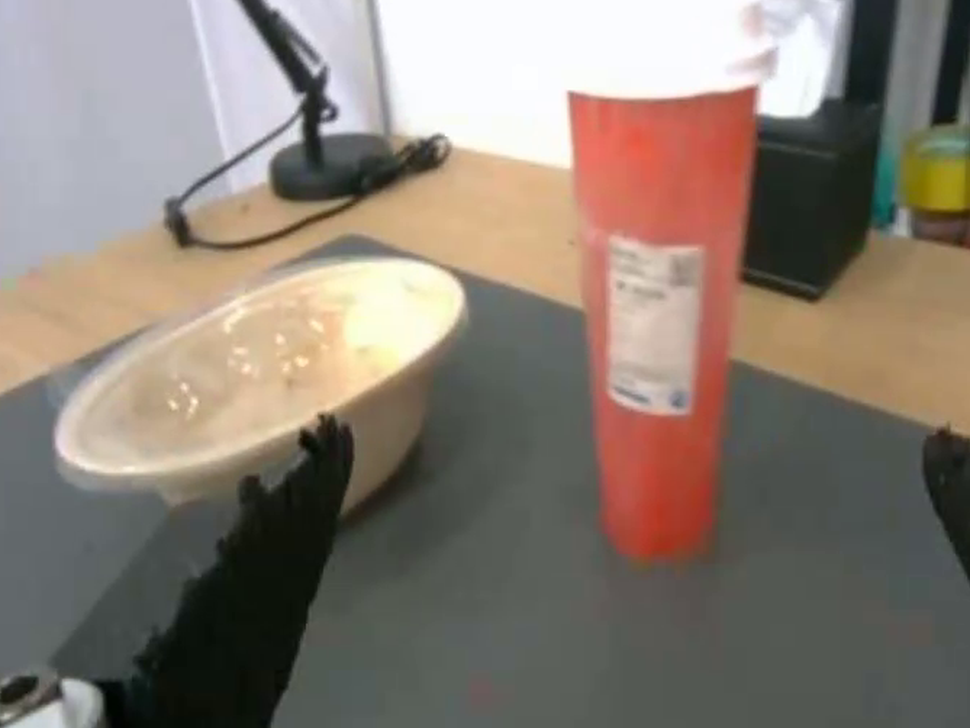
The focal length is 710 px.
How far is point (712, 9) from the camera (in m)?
0.246
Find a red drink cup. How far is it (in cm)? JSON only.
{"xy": [664, 142], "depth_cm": 25.2}
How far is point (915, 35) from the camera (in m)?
1.042
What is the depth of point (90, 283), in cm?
62.9
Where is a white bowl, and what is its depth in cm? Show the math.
Location: (205, 403)
Edges: (91, 372), (427, 387)
Span in the image = √((427 − 91)² + (387 − 372)²) = 336 px
Physical span ≈ 16.5 cm
Distance from the camera = focal length × physical span / span in the image = 710 × 16.5 / 336 = 34.9 cm
